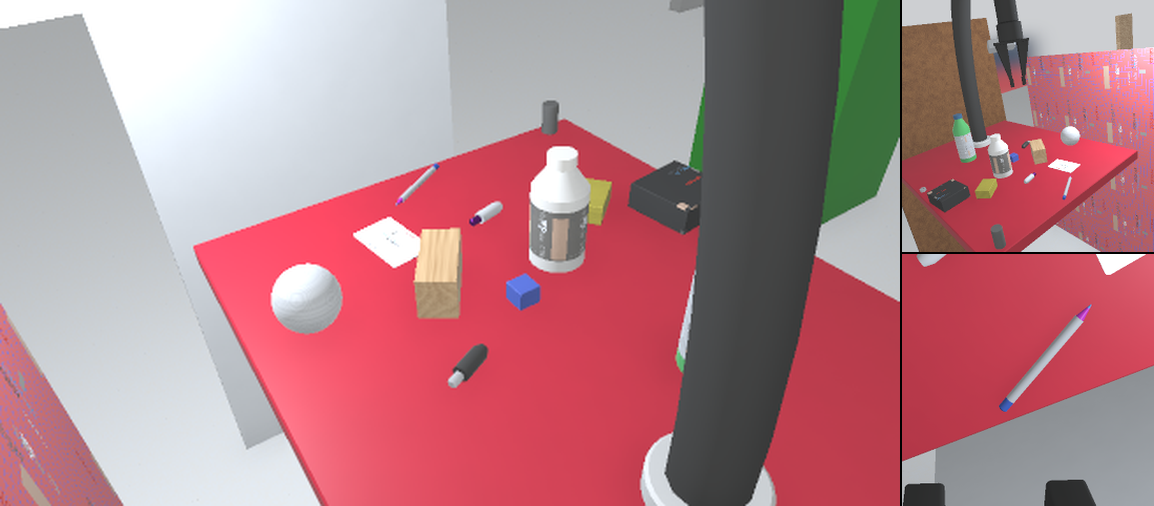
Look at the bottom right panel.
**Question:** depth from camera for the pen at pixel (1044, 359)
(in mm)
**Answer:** 387

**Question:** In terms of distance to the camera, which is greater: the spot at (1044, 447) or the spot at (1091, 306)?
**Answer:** spot at (1044, 447)

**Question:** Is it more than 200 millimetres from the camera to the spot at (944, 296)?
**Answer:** yes

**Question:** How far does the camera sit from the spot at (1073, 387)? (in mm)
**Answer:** 410

